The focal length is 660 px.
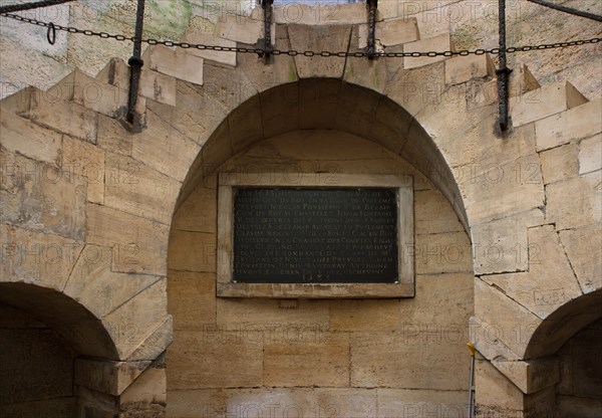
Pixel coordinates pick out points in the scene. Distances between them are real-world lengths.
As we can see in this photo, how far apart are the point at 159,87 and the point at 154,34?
199cm

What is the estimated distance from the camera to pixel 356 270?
5633 mm

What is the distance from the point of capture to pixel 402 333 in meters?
5.57

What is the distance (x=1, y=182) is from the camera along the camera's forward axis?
3.70 m

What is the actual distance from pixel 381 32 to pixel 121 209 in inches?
97.8

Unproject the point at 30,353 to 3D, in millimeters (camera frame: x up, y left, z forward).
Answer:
(-1021, 1918, 4688)

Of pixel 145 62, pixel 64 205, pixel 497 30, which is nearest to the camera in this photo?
pixel 64 205

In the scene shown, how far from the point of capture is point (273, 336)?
560 centimetres

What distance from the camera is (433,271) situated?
5.61m

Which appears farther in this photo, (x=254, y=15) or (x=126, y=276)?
(x=254, y=15)

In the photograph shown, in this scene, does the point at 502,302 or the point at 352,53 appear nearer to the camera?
the point at 502,302

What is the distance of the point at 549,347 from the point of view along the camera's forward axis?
4656mm

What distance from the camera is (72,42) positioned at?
5.95 metres

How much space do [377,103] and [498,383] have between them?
7.63 feet

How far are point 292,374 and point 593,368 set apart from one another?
2341mm

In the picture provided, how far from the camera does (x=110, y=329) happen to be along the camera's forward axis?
421 cm

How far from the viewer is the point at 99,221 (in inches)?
167

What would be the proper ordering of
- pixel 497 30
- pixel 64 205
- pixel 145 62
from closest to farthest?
pixel 64 205 < pixel 145 62 < pixel 497 30

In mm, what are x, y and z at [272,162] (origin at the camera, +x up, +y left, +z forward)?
(415, 255, 5883)

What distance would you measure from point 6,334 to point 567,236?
3.81 m

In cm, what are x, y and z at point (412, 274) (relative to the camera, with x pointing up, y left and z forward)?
(-56, -95, 561)

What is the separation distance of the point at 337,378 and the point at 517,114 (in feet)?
8.50
